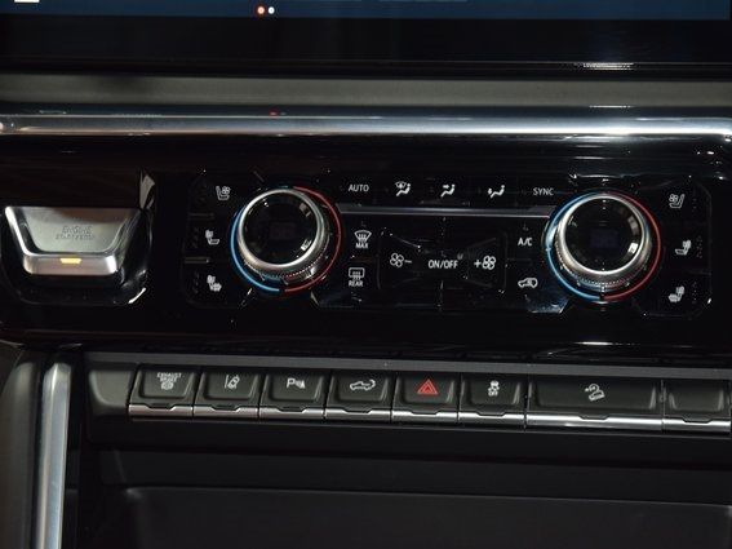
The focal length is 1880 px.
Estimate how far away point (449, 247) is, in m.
0.655
